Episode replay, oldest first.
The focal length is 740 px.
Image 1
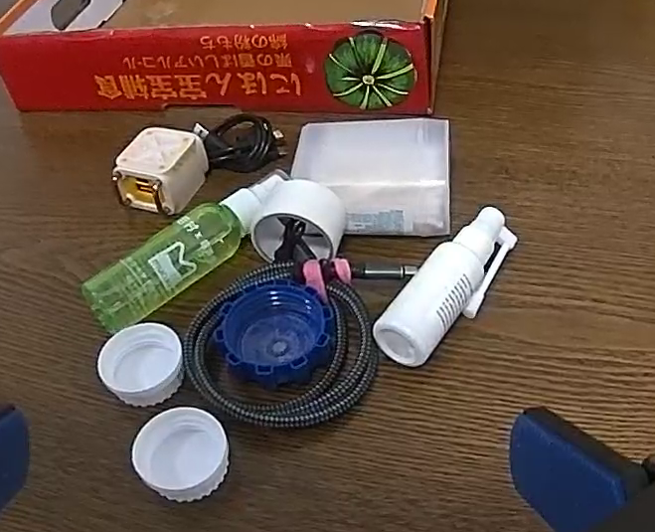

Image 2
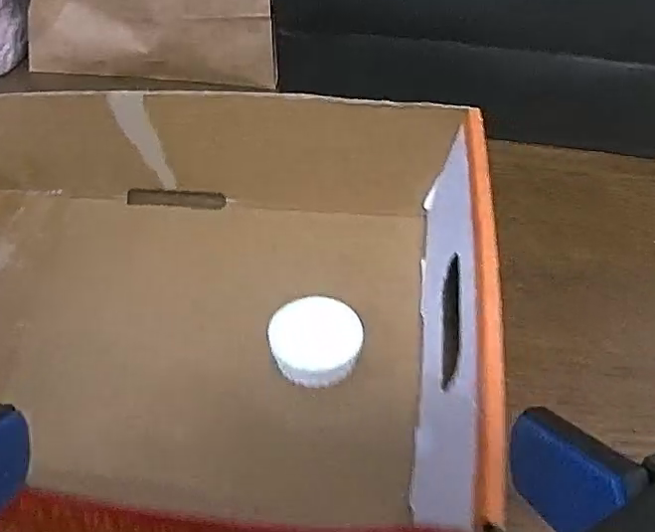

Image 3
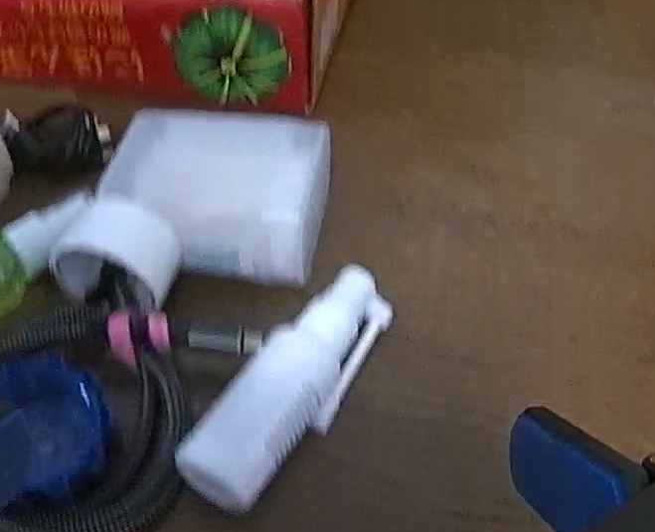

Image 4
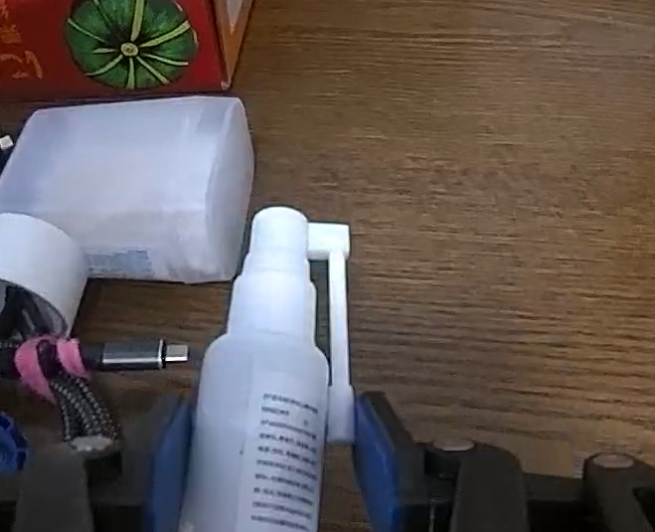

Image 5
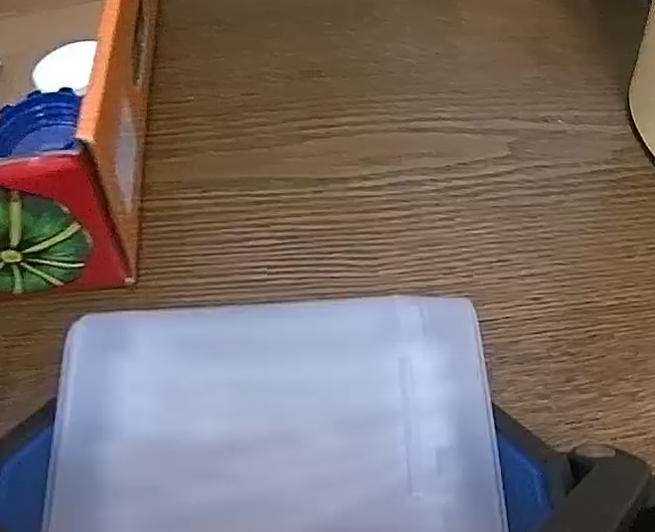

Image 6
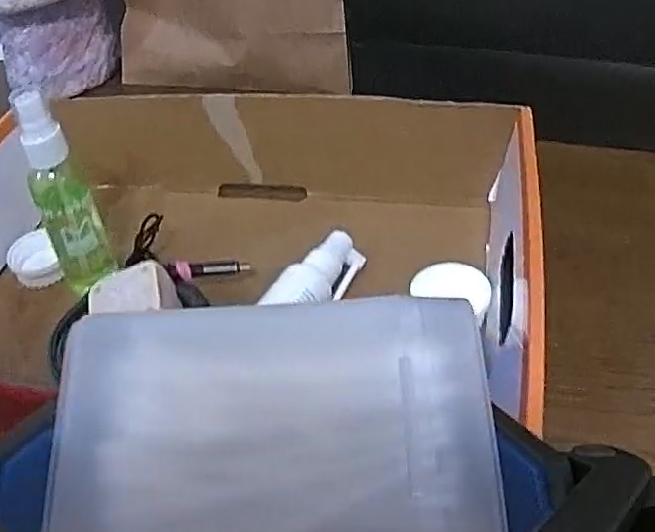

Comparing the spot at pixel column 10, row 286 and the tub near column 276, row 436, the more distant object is the spot at pixel column 10, row 286.
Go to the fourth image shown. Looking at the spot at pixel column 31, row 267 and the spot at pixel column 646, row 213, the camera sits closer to the spot at pixel column 31, row 267.
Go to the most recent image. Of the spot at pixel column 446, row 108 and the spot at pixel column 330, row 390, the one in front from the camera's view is the spot at pixel column 330, row 390.
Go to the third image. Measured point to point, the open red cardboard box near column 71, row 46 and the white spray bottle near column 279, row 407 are 8.9 inches apart.
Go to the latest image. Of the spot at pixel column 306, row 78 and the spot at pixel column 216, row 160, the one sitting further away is the spot at pixel column 306, row 78.
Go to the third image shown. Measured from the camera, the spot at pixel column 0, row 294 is 10.6 inches away.
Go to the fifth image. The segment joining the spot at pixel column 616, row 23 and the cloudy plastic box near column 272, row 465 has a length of 13.7 inches.
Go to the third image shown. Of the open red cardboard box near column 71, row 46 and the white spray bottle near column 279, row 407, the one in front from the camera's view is the white spray bottle.
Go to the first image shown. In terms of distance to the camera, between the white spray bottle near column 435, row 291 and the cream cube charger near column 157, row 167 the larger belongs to the cream cube charger.
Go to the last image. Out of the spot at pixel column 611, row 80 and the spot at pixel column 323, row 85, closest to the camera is the spot at pixel column 611, row 80.
